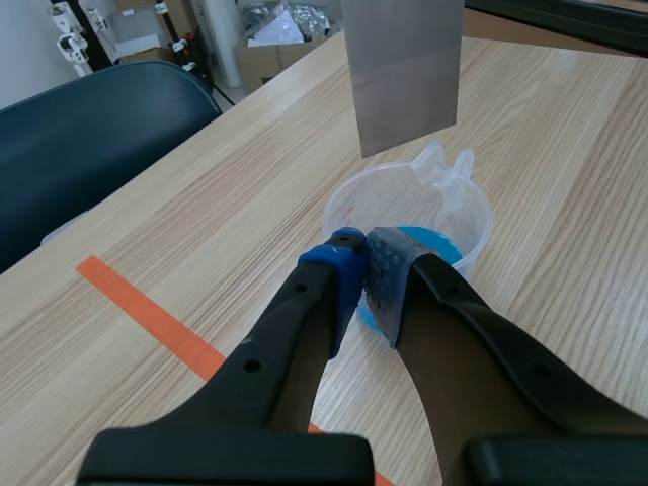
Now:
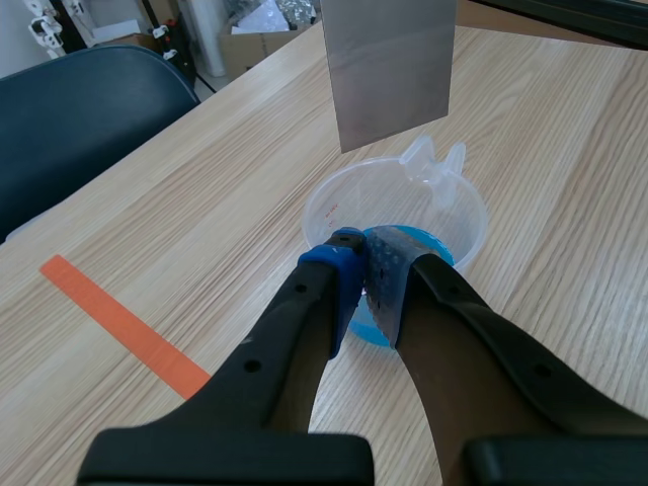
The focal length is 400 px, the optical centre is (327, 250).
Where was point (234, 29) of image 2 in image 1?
[250, 42]
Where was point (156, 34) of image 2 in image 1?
[176, 48]
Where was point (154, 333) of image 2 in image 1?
[183, 327]
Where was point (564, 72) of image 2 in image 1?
[572, 80]
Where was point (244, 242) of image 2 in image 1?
[265, 243]
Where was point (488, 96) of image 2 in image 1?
[497, 105]
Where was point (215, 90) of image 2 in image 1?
[232, 101]
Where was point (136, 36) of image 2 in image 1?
[156, 50]
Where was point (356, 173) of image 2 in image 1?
[372, 177]
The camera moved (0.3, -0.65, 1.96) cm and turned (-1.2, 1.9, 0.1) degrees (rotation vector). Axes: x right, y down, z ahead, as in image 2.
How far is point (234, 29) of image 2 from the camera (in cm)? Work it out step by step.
In image 1: (250, 42)
Lens distortion: small
Without the rotation = (250, 42) rotated by (1.2, -1.9, -0.1) degrees = (235, 30)
Parallax in x = 235 - 234 = 1 px, too small to triangulate
Estimated depth ≈ 190.9 cm
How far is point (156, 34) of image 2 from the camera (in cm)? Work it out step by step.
In image 1: (176, 48)
Lens distortion: small
Without the rotation = (176, 48) rotated by (1.2, -1.9, -0.1) degrees = (159, 35)
Parallax in x = 159 - 156 = 3 px, too small to triangulate
Estimated depth ≈ 165.3 cm
